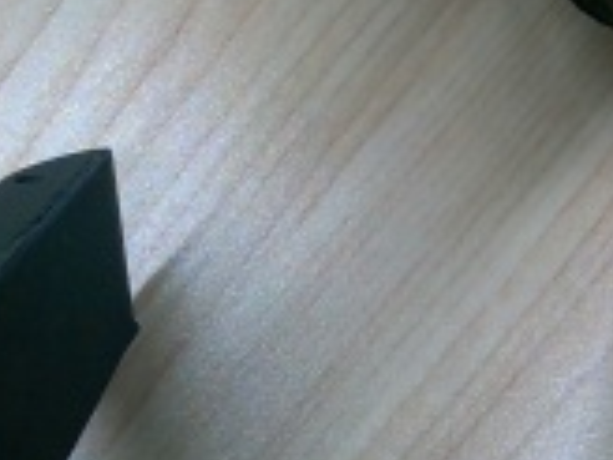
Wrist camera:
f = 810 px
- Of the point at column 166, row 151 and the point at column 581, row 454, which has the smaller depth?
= point at column 581, row 454
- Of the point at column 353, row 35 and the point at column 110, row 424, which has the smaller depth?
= point at column 110, row 424
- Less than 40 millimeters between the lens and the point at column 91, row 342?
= No
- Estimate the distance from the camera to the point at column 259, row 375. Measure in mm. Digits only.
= 101
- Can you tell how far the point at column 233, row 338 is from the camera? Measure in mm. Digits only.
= 104
